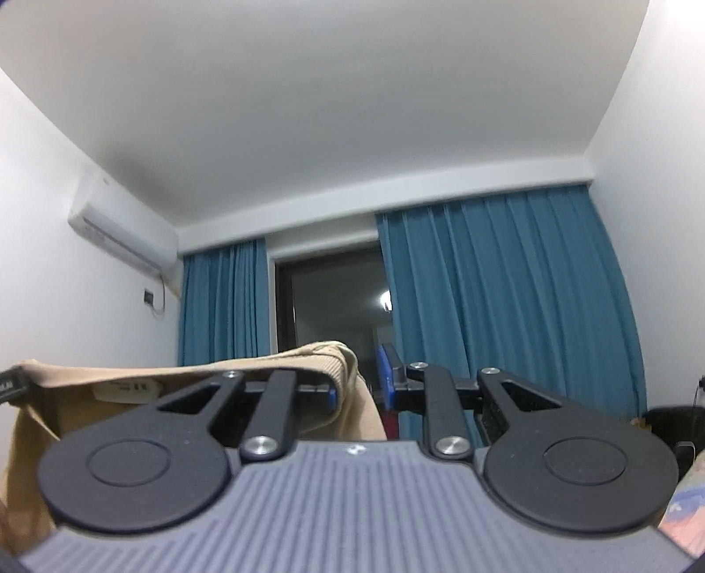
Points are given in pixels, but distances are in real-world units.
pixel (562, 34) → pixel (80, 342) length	2.8 metres.
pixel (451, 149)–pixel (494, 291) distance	0.9 metres.
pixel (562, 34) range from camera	1.0 metres.
